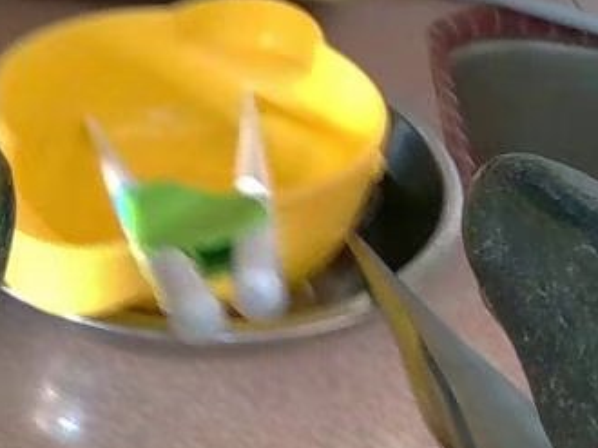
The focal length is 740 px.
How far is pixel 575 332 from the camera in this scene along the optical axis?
0.082 m

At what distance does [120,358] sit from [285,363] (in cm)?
4.5

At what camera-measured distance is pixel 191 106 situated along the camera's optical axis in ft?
0.835

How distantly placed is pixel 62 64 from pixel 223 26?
6.1 centimetres

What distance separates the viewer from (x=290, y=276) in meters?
0.187

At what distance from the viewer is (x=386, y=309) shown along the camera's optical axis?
173 millimetres

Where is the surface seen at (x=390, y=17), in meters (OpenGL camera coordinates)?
(0.053, 0.120, -0.421)

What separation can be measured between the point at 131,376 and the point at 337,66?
110 millimetres

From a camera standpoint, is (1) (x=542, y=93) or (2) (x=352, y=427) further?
(1) (x=542, y=93)

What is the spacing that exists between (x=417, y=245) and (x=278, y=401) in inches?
2.27

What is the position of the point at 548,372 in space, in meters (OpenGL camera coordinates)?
(0.028, -0.016, -0.089)

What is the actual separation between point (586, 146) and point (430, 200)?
29.5cm

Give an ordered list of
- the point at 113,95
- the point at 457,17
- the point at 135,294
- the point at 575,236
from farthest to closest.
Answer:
the point at 457,17, the point at 113,95, the point at 135,294, the point at 575,236

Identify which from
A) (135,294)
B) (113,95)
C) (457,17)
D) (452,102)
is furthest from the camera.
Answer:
(457,17)

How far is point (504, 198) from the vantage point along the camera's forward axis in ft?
0.321

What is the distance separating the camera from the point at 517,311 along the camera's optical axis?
95 mm

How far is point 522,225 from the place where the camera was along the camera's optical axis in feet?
0.305

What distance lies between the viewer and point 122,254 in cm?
14.8

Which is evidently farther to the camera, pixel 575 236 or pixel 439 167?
pixel 439 167

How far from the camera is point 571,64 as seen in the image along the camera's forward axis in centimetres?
45.6

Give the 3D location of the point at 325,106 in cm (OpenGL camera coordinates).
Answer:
(0.8, 3.8, -23.2)

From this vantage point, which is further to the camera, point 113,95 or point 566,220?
point 113,95

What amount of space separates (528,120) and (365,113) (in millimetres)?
294
